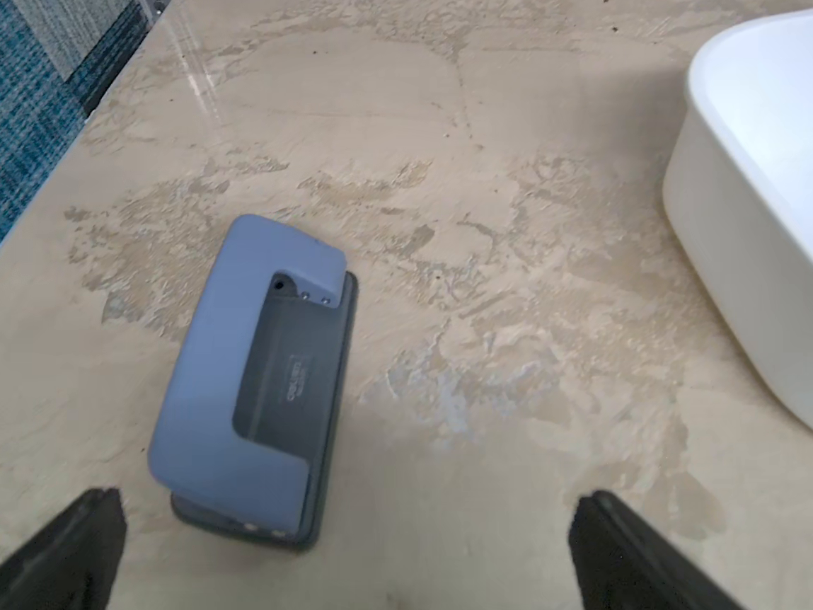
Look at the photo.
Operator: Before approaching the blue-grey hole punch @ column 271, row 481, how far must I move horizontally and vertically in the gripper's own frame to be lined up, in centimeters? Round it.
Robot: Left 2 centimeters; down 4 centimeters.
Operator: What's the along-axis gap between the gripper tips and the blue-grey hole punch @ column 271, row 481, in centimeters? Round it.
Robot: 4 centimeters.
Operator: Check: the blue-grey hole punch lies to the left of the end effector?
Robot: Yes.
